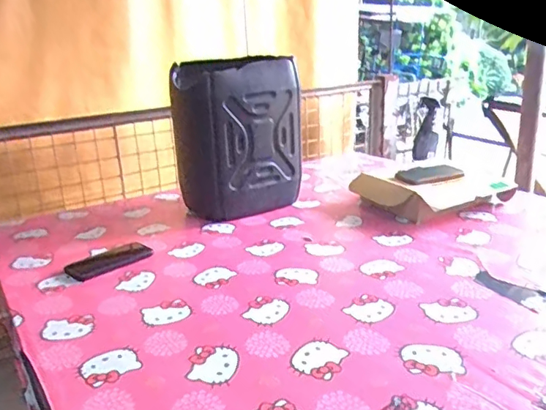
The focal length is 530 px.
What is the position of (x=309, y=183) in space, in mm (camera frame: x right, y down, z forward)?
(110, -64, 1565)

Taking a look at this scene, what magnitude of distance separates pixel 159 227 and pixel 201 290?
373mm

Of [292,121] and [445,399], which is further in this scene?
[292,121]

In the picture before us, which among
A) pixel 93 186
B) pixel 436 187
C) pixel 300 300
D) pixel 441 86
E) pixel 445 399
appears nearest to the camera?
pixel 445 399

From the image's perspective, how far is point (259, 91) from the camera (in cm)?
123.4

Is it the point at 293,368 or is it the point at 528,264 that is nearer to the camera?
the point at 293,368

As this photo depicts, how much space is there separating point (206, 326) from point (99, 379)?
0.18 meters

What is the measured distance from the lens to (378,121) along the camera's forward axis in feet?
6.68

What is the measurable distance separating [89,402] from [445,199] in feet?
2.90

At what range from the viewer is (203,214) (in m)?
1.24

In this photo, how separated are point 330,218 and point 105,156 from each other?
66.9 cm

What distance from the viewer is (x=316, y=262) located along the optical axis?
3.438ft

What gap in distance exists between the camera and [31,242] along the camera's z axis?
1.21 m

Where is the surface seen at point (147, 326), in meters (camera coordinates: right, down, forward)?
(-0.199, 0.193, 0.835)

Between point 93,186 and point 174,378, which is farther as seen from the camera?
point 93,186

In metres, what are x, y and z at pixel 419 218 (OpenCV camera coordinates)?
(0.337, 0.031, 1.212)

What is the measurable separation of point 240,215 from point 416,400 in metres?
0.71

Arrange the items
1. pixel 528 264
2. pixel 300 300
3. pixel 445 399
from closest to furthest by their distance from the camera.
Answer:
pixel 445 399, pixel 300 300, pixel 528 264

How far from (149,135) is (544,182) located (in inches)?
58.70

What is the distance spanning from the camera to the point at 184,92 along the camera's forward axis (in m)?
1.23

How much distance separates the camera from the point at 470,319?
0.83 meters

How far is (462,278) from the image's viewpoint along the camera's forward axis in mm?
947

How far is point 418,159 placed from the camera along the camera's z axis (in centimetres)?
218.5
